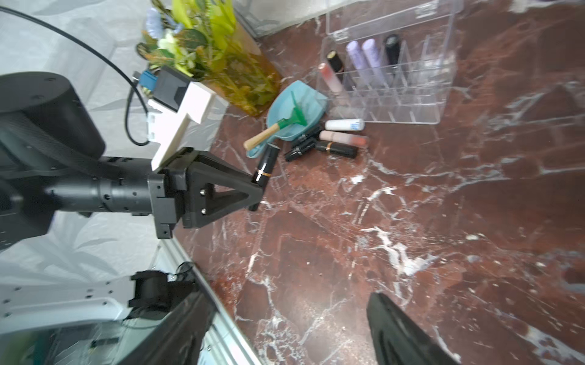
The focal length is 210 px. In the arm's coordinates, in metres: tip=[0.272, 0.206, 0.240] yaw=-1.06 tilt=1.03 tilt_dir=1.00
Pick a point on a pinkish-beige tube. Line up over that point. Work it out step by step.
Pinkish-beige tube: pixel (352, 140)
Going straight down, the gripper lands at: (399, 286)
Offset right in the picture ≈ -0.030 m
Offset up in the picture ≈ 0.213 m
Picture right, in the arm's axes = (cos(yaw), sin(yaw)) = (cos(-1.06), sin(-1.06)) = (0.489, -0.872)
Picture up, in the arm's axes = (-sin(yaw), cos(yaw)) = (0.872, 0.489)
Move = offset right × picture right + offset up × picture up = -0.030 × (0.489, -0.872) + 0.213 × (0.872, 0.489) = (0.171, 0.130) m
New position = tip + move = (0.272, 0.206) + (0.171, 0.130) = (0.443, 0.336) m
Length of the move = √(0.171² + 0.130²) = 0.215 m
Lined up to begin with (within 0.02 m)? 0.215 ≥ 0.02, so no
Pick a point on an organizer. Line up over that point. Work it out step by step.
Organizer: pixel (403, 92)
Going straight down, the gripper lands at: (399, 286)
Offset right in the picture ≈ 0.057 m
Offset up in the picture ≈ 0.270 m
Picture right, in the arm's axes = (cos(yaw), sin(yaw)) = (cos(-1.06), sin(-1.06)) = (0.489, -0.872)
Picture up, in the arm's axes = (-sin(yaw), cos(yaw)) = (0.872, 0.489)
Move = offset right × picture right + offset up × picture up = 0.057 × (0.489, -0.872) + 0.270 × (0.872, 0.489) = (0.263, 0.082) m
New position = tip + move = (0.272, 0.206) + (0.263, 0.082) = (0.535, 0.288) m
Length of the move = √(0.263² + 0.082²) = 0.275 m
Lined up to begin with (within 0.02 m)? 0.275 ≥ 0.02, so no
